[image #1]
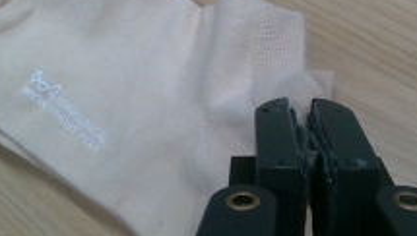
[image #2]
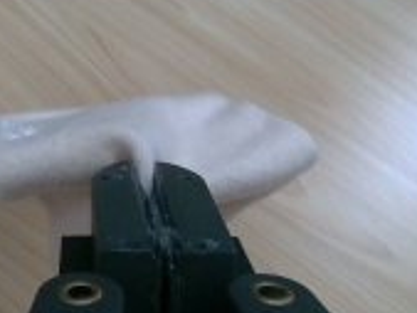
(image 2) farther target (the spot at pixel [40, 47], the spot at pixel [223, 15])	the spot at pixel [223, 15]
